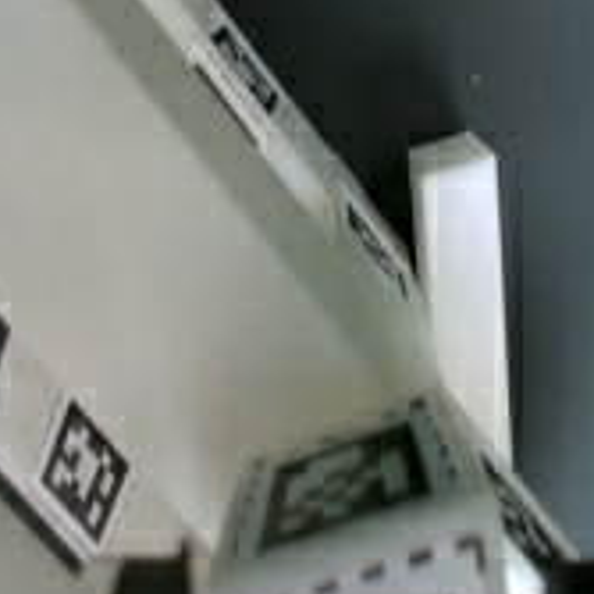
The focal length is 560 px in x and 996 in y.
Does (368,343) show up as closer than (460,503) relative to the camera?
No

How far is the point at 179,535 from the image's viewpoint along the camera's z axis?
0.561ft

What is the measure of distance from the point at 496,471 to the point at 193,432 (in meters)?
0.06

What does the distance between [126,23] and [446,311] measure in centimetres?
9.9

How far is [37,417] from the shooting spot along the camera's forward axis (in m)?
0.17

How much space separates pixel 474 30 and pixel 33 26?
0.13m

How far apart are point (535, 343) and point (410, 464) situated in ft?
0.45

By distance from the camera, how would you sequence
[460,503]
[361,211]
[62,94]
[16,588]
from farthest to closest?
[361,211], [16,588], [62,94], [460,503]

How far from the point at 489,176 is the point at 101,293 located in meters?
0.10

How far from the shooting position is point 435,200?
152mm

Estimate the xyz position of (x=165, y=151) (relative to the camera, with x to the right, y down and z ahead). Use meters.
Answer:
(-0.019, -0.012, 0.082)

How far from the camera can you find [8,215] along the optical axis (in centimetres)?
8.4

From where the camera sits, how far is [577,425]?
19.2cm

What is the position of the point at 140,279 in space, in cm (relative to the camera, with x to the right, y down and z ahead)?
(-2.3, -0.1, 8.5)

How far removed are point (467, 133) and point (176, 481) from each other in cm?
11.8

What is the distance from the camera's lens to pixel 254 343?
8.6 cm

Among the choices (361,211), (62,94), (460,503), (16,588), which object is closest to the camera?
(460,503)

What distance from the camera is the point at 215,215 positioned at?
0.08 meters

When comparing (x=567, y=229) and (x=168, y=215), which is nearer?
(x=168, y=215)

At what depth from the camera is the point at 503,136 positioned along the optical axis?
0.18 m

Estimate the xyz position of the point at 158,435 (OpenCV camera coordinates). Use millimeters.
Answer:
(-21, 12, 89)

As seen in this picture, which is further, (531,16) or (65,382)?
(531,16)

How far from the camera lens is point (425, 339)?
0.13 meters
